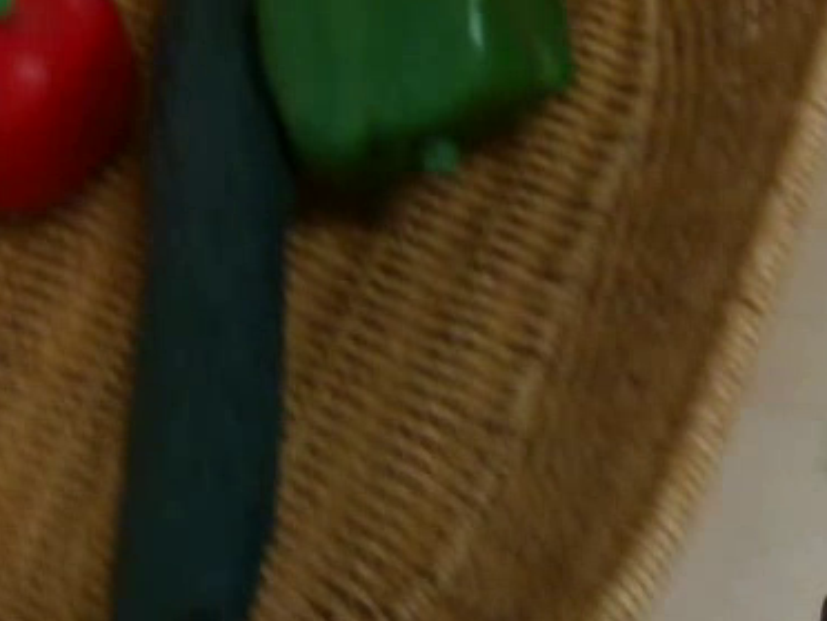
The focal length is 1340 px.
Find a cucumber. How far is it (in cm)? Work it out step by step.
Location: (203, 426)
Endpoints: (138, 330), (280, 341)
Span in the image = sqrt((280 - 138)**2 + (341 - 330)**2) = 142 px
Actual span ~ 3.3 cm
Depth = focal length * actual span / span in the image = 1340 * 3.3 / 142 = 31.1 cm
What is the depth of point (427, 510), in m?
0.330
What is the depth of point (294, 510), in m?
0.336
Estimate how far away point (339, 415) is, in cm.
34.2
